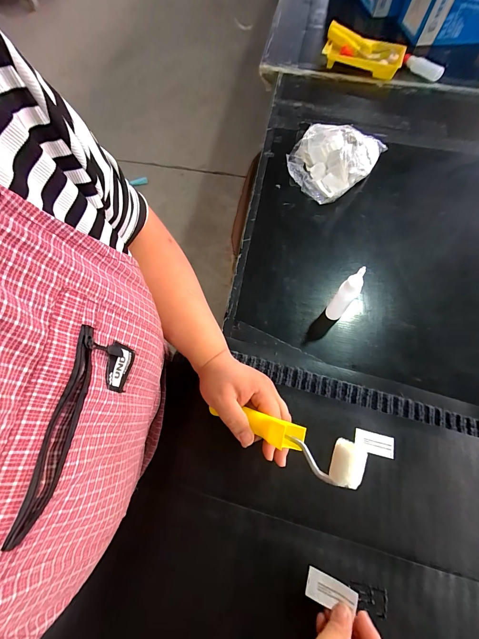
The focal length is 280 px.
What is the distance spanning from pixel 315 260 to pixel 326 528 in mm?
400

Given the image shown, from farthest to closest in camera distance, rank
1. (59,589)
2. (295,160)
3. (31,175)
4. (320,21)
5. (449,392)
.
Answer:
1. (320,21)
2. (295,160)
3. (449,392)
4. (59,589)
5. (31,175)

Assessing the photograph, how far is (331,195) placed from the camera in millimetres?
551

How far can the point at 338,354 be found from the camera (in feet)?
1.449

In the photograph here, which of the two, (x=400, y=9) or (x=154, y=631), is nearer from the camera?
(x=154, y=631)

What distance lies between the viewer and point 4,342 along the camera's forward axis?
0.159 metres

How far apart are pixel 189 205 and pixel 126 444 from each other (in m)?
1.686

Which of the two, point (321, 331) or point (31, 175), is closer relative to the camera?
point (31, 175)

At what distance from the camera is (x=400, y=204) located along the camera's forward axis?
559 millimetres

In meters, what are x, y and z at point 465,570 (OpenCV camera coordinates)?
(0.247, 0.275, 0.312)

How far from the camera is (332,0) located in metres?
0.835

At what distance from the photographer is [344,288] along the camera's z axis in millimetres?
405

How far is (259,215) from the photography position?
1.816 ft

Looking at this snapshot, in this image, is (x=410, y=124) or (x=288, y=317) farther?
(x=410, y=124)

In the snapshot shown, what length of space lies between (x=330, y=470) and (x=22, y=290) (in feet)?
0.855

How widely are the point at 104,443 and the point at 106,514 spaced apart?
64mm

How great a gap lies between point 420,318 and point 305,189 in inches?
12.33

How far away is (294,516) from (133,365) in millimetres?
263

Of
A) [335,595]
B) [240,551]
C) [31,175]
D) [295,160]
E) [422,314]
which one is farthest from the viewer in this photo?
[295,160]

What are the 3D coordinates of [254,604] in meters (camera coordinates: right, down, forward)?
(0.015, 0.300, 0.300)

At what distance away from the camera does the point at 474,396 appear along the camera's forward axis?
41.7 cm

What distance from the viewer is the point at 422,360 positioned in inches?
17.29

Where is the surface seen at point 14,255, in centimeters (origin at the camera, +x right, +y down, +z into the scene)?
(-12.9, -3.6, 16.3)
